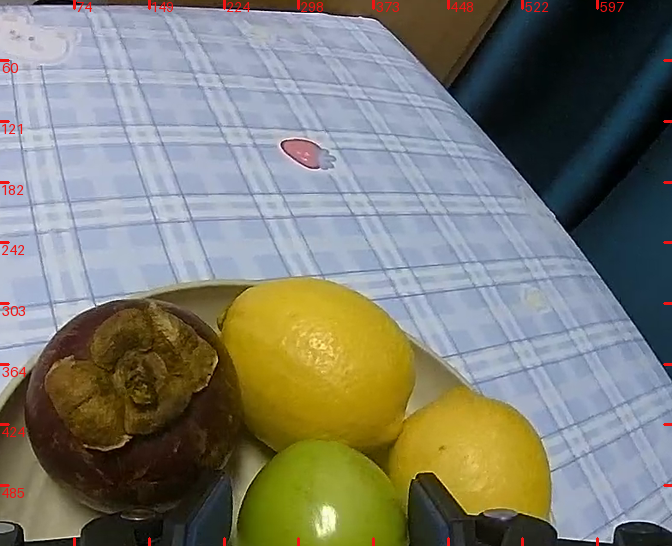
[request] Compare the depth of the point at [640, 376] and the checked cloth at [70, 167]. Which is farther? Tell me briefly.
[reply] The farther one is the point at [640, 376].
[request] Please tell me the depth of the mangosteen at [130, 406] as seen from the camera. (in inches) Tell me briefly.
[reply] It's roughly 5.6 inches from the lens.
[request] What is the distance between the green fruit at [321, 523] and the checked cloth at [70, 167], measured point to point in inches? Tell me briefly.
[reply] Close to 7.7 inches.
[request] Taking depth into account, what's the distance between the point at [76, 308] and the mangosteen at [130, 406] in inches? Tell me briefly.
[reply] Somewhere around 3.6 inches.
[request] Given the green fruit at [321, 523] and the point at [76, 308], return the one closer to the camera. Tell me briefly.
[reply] The closer one is the green fruit at [321, 523].
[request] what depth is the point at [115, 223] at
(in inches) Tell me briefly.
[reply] Roughly 10.0 inches.
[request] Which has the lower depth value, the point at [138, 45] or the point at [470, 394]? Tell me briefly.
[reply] That would be the point at [470, 394].
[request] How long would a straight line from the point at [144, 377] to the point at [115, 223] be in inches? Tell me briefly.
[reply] Just about 4.9 inches.
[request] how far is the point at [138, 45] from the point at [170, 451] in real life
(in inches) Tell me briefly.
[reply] I'd say 11.0 inches.
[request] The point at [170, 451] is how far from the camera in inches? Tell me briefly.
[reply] 5.8 inches, roughly.
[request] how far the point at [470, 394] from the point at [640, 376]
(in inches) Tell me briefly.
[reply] I get 8.1 inches.
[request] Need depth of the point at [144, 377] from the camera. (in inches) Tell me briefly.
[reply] About 5.8 inches.
